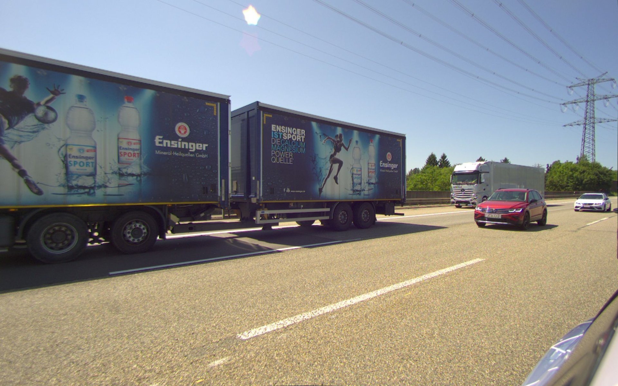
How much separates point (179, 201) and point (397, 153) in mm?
9419

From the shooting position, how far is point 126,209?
24.1 ft

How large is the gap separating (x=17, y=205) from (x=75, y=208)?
1.17 metres

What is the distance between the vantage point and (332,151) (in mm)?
11254

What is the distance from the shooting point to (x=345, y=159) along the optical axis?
11.6 metres

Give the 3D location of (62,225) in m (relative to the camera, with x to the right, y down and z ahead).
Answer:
(-5.04, 0.72, 6.64)

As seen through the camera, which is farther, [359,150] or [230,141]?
[359,150]

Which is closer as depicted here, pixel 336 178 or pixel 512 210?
pixel 336 178

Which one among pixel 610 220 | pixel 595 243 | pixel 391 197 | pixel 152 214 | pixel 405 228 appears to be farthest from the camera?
pixel 610 220

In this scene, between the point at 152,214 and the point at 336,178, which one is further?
the point at 336,178

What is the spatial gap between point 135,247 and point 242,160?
13.0ft

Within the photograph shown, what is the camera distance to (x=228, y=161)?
8.69m

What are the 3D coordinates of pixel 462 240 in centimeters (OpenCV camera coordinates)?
(470, 148, 955)

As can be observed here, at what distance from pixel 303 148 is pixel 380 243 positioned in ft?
12.5

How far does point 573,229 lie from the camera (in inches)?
489

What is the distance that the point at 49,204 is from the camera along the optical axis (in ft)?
20.4

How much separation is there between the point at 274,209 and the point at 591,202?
26.3m

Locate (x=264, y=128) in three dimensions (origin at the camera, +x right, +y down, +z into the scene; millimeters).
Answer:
(-1202, -1718, 9438)

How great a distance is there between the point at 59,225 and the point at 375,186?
32.9 feet

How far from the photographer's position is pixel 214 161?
8471 mm

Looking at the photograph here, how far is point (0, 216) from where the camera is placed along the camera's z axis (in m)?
5.99

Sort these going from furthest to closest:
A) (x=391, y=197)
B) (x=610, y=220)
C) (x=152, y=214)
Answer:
(x=610, y=220) → (x=391, y=197) → (x=152, y=214)

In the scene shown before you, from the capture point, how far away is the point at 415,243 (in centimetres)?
893
